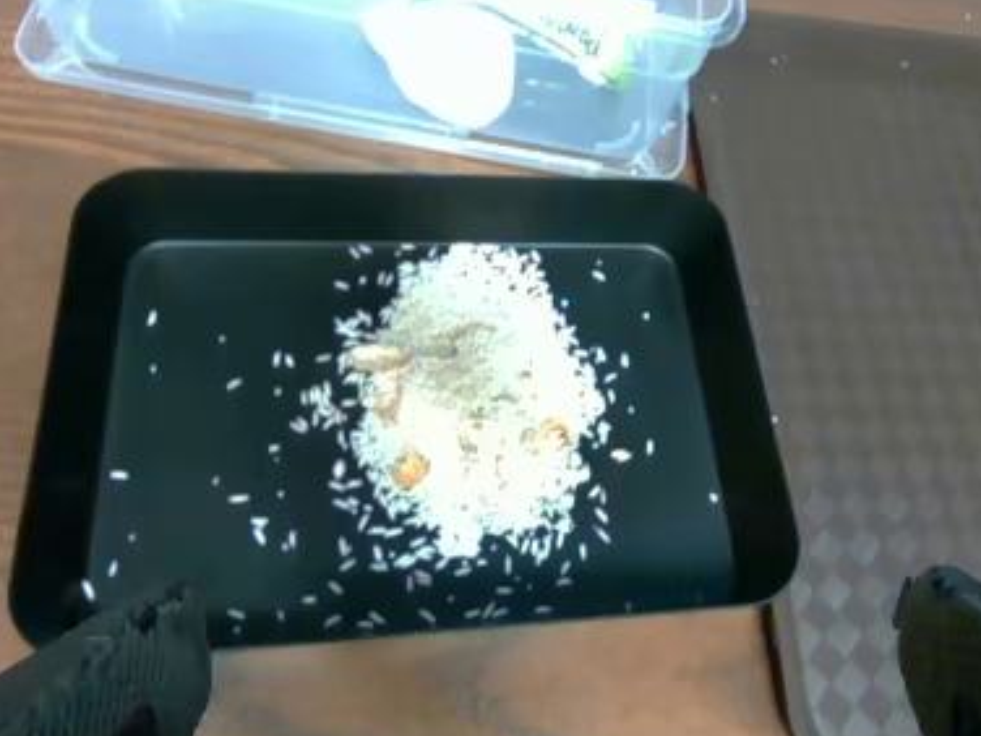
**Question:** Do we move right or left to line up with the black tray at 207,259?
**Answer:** Left

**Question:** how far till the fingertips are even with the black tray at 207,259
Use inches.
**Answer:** About 10.7 in

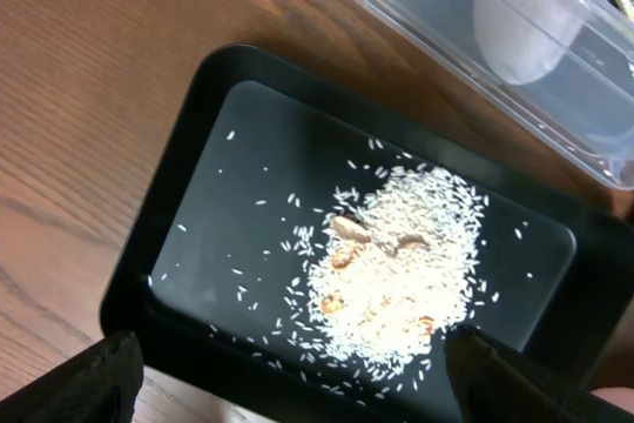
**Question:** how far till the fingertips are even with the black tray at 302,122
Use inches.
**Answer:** About 6.7 in

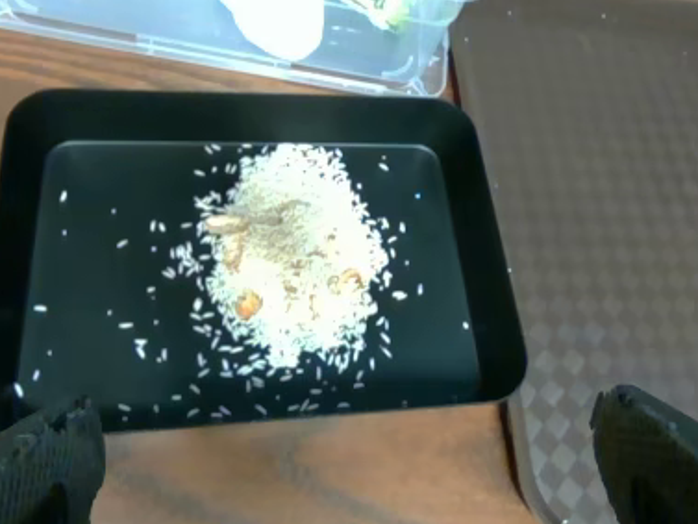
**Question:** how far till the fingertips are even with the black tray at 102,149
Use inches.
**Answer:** About 10.8 in

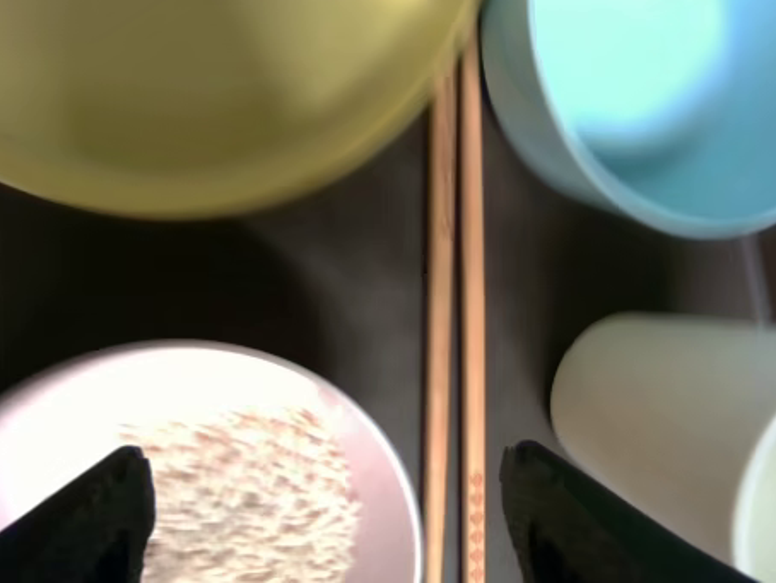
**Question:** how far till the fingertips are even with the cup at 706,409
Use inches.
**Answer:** About 1.3 in

